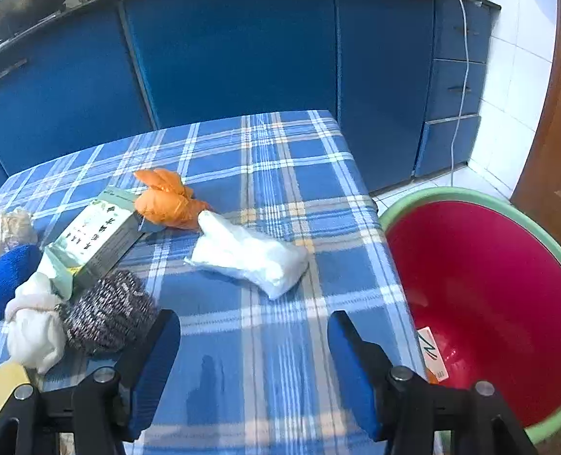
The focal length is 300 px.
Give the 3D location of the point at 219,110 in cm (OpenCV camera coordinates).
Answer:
(-13.3, -26.3, 61.5)

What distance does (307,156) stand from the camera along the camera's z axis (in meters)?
0.281

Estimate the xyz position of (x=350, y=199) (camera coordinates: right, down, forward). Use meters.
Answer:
(0.056, -0.022, 0.231)

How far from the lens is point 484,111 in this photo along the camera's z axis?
0.986 m

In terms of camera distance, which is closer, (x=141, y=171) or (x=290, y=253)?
(x=290, y=253)

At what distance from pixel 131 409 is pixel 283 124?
328 mm

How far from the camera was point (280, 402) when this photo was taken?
5.06 inches

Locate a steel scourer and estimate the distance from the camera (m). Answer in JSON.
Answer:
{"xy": [110, 311], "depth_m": 0.134}

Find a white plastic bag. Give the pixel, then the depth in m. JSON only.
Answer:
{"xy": [250, 258], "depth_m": 0.165}

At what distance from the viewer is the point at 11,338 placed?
0.121m

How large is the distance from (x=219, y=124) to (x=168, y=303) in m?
0.255

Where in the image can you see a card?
(430, 352)

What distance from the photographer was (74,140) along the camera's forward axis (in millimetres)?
506

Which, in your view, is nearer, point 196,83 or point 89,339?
point 89,339

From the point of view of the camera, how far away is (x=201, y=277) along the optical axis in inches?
7.45

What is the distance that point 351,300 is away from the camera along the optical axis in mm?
168

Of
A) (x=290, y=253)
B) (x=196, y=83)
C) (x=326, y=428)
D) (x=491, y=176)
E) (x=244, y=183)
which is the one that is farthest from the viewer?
(x=491, y=176)

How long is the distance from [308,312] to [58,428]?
13.8 centimetres

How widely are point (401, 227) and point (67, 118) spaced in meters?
0.629

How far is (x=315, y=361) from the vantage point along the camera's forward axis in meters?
0.143
